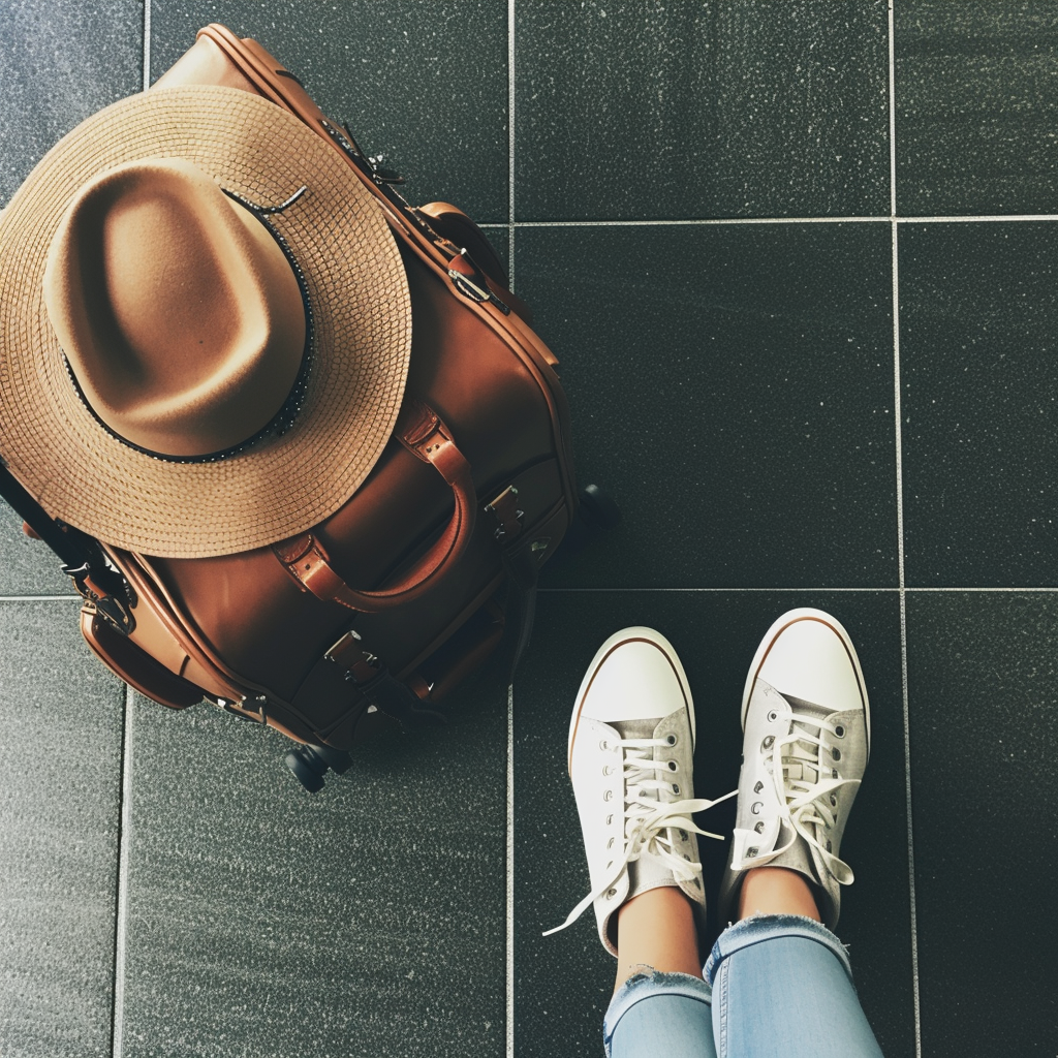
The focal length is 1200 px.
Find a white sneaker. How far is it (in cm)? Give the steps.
Pixel: (635, 777)
Edge pixels: (614, 955), (632, 627)
Size in pixels = sqrt((632 - 614)**2 + (955 - 627)**2) = 328 px
Actual size ~ 27.4 cm
Depth = focal length * actual size / size in pixels = 1200 * 27.4 / 328 = 100.2 cm
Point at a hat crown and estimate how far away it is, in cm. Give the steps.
Pixel: (173, 308)
Edge pixels: (109, 168), (234, 445)
Size in pixels = sqrt((234 - 109)**2 + (445 - 168)**2) = 304 px
Actual size ~ 18.8 cm
Depth = focal length * actual size / size in pixels = 1200 * 18.8 / 304 = 74.2 cm
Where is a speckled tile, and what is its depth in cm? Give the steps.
Pixel: (727, 398)
Edge pixels: (619, 229), (844, 585)
Size in pixels = sqrt((844 - 619)**2 + (585 - 229)**2) = 421 px
Actual size ~ 35.6 cm
Depth = focal length * actual size / size in pixels = 1200 * 35.6 / 421 = 101.5 cm
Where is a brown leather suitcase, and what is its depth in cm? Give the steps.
Pixel: (396, 532)
Edge pixels: (296, 770), (459, 215)
Size in pixels = sqrt((459 - 296)**2 + (770 - 215)**2) = 578 px
Actual size ~ 39.5 cm
Depth = focal length * actual size / size in pixels = 1200 * 39.5 / 578 = 82.0 cm
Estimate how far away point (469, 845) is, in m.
1.02
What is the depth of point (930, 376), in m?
1.01
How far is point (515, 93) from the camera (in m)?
1.02
